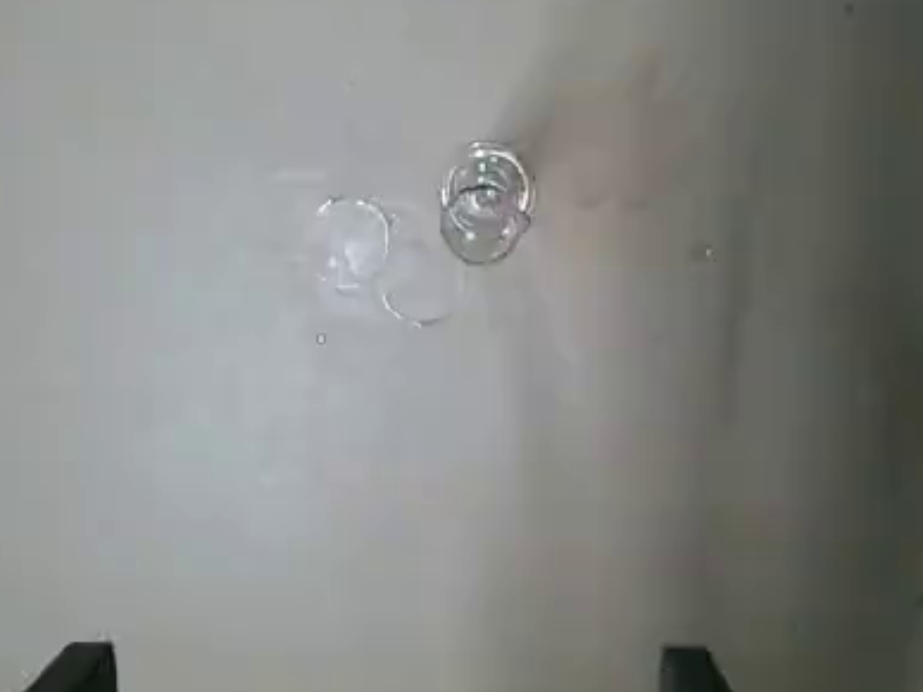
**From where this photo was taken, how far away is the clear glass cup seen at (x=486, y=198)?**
57.9 cm.

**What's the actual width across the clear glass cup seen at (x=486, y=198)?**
5.7 cm.

